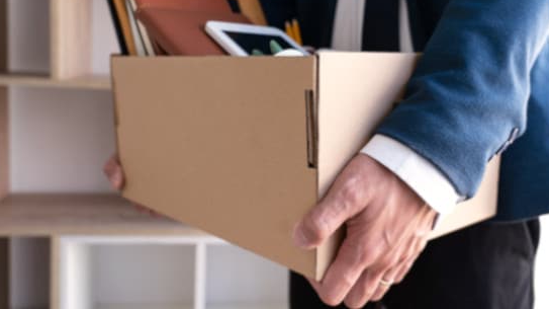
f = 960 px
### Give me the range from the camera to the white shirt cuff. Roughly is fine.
I'd estimate 0.91 meters.

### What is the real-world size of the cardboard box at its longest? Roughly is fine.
0.39 meters, roughly.

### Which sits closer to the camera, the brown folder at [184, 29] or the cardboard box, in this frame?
Looks like the cardboard box.

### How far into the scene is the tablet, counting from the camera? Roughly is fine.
About 1.15 meters from the camera.

